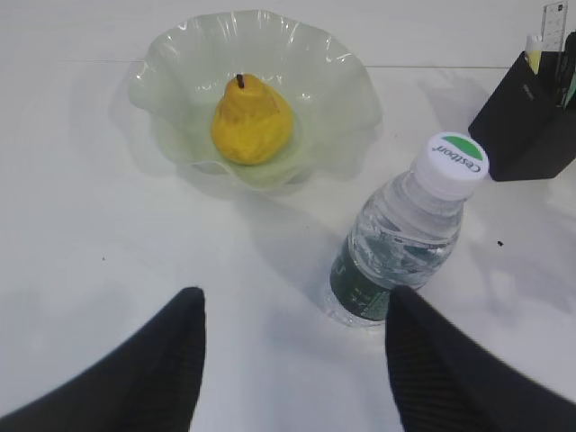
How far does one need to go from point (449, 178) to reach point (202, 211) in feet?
0.749

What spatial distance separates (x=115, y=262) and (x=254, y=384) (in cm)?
14.0

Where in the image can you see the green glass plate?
(334, 100)

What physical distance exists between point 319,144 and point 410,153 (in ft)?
0.319

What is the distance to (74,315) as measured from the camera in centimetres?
31.6

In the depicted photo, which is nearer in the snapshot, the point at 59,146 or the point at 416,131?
the point at 59,146

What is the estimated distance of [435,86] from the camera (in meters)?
0.516

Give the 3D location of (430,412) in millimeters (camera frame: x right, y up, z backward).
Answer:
(28, -42, -89)

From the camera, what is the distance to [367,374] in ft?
1.060

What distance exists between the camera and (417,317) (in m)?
0.098

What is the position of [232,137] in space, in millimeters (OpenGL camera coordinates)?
(-46, 53, -368)

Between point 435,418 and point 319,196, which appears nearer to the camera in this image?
point 435,418

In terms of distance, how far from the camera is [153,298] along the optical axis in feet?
1.084

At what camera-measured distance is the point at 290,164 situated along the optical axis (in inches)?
16.37

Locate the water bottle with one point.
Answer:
(405,234)

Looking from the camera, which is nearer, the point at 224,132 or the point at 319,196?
the point at 224,132

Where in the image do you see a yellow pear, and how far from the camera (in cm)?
(251, 121), 36.1 cm

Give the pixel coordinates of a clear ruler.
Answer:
[554, 26]

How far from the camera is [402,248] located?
24.6 cm

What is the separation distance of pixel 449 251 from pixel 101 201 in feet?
0.898

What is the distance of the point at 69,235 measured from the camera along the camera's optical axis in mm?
349
